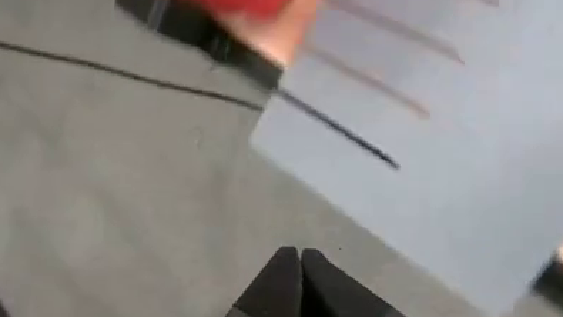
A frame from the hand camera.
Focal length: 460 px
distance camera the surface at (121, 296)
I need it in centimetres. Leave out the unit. 136.9
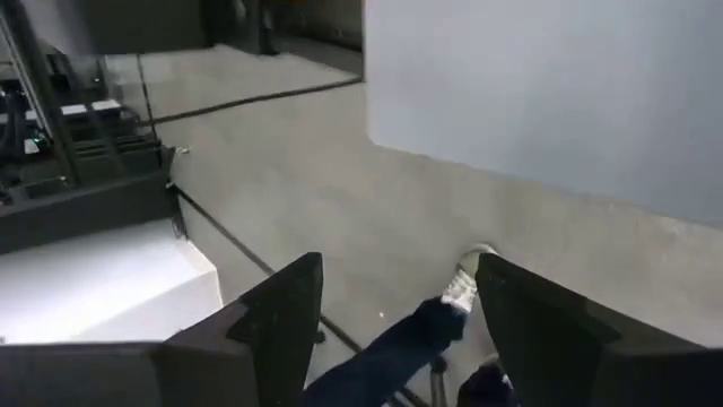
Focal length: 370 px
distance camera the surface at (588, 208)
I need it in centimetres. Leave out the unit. 77.8
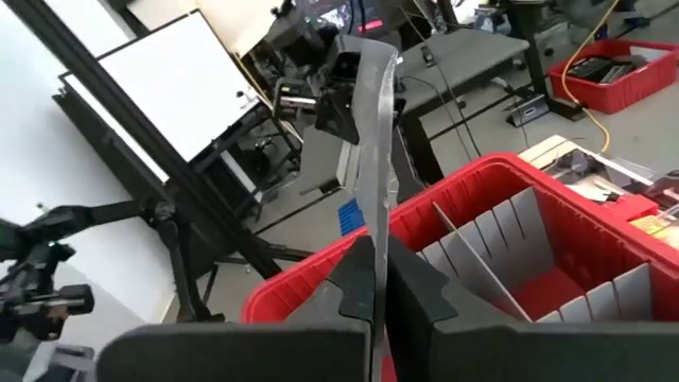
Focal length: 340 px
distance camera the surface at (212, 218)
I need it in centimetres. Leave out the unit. 64.4
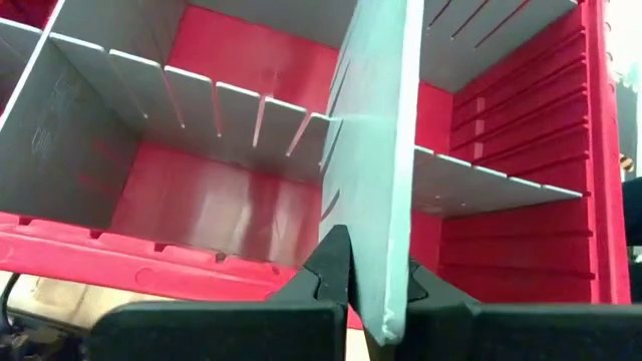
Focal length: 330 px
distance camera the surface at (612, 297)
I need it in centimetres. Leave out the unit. 19.4
